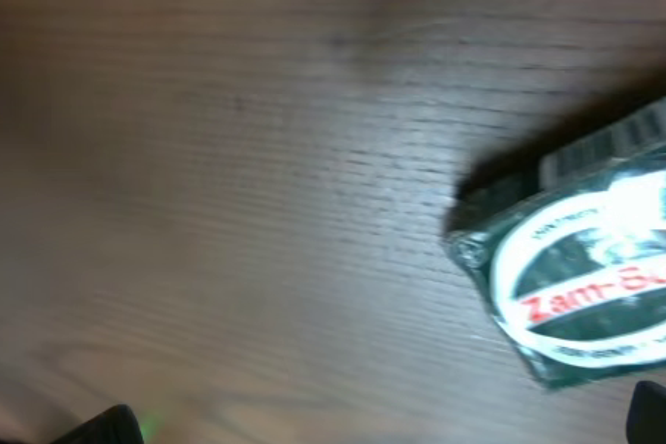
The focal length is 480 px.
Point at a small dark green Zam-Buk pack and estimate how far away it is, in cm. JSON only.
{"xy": [603, 259], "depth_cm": 11.1}
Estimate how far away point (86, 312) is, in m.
0.251
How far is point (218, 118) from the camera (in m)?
0.152
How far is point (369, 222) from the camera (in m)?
0.158
